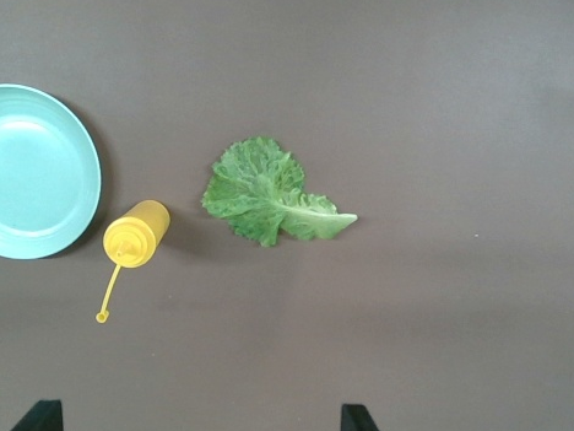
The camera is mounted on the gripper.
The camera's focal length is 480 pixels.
Prompt: Turn this picture upside down. Is the green lettuce leaf then on the right or left of the yellow squeeze bottle at pixel (131, 238)? Format: JSON
Response: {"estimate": "left"}

Prompt: From the camera's view, which side of the green lettuce leaf should I push, right or left, to slide it toward the yellow squeeze bottle at pixel (131, 238)? Format: JSON
Response: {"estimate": "right"}

